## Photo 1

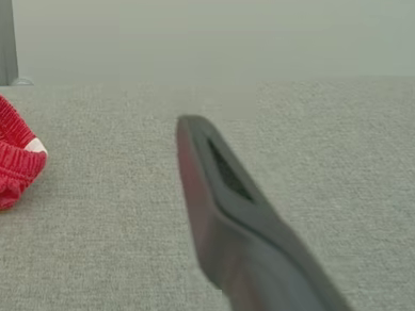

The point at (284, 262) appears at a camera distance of 8.1 centimeters.
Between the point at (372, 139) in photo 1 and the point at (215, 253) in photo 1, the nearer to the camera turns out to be the point at (215, 253) in photo 1.
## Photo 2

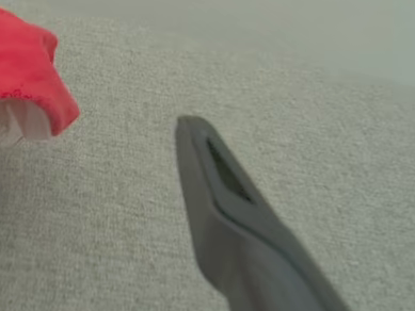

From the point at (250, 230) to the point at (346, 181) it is 19.7 centimeters.
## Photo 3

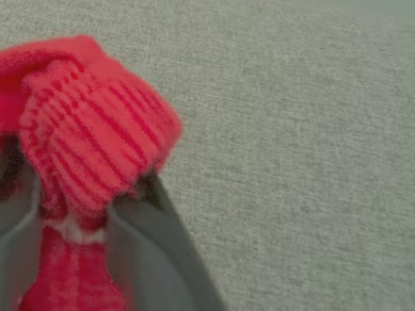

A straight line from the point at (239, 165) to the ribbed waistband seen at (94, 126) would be 11.5 centimeters long.
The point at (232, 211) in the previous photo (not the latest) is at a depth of 8.8 centimeters.
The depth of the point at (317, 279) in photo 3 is 18.1 centimeters.
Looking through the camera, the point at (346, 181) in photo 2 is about 27.4 centimeters away.
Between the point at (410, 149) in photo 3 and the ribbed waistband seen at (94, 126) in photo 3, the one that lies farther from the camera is the point at (410, 149) in photo 3.
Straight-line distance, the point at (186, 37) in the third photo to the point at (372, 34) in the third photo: 9.2 centimeters.
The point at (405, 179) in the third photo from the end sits 38.6 centimeters from the camera.
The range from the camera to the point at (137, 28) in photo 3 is 22.8 centimeters.
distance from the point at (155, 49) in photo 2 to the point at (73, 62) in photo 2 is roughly 5.7 centimeters
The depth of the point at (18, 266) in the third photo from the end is 26.9 centimeters.
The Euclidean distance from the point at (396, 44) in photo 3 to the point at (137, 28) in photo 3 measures 12.3 centimeters.
